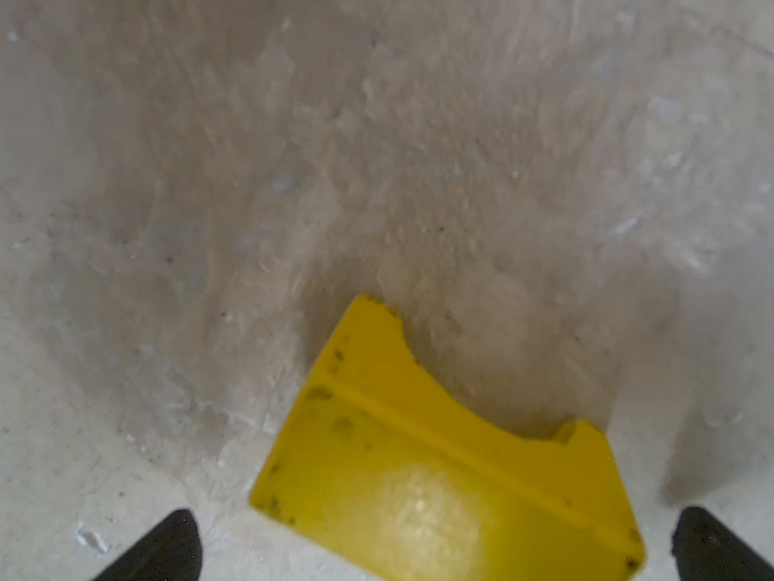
Question: what's the in-plane offset to the yellow block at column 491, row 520 from the tool tip's line
Give it in centimeters.
Answer: Right by 1.0 cm and up by 2.0 cm.

Question: Estimate depth: the yellow block. Give it in centimeters.
Answer: 7.5 cm.

